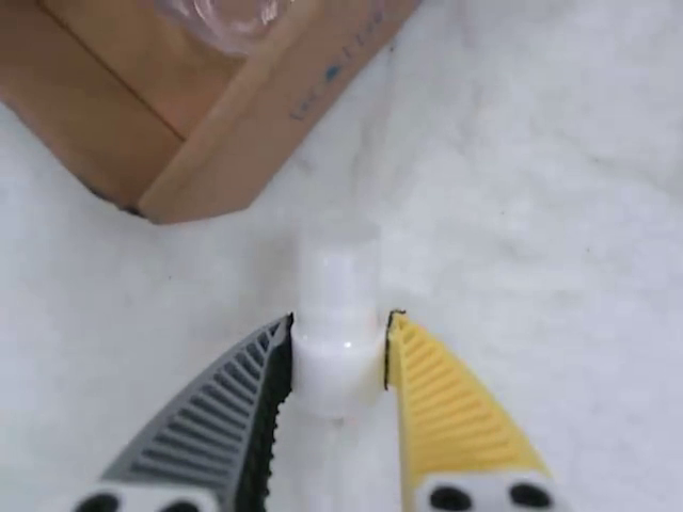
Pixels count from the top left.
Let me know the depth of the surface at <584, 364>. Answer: I'd estimate 5.5 in.
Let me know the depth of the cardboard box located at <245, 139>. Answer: I'd estimate 4.1 in.
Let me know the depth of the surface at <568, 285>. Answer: I'd estimate 5.4 in.
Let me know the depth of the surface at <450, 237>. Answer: I'd estimate 5.6 in.
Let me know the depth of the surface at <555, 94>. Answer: I'd estimate 5.2 in.
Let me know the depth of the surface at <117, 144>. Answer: I'd estimate 4.7 in.
